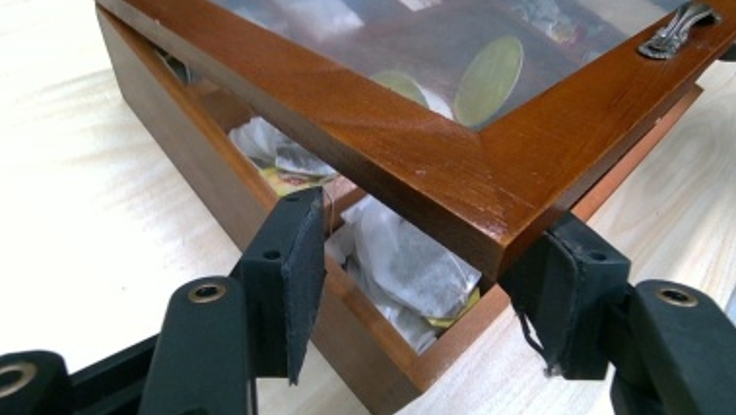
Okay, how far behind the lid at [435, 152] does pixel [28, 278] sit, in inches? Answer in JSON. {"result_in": 2.9}
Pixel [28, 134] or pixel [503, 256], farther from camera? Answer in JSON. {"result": "pixel [28, 134]"}
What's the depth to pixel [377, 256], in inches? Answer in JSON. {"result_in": 5.8}
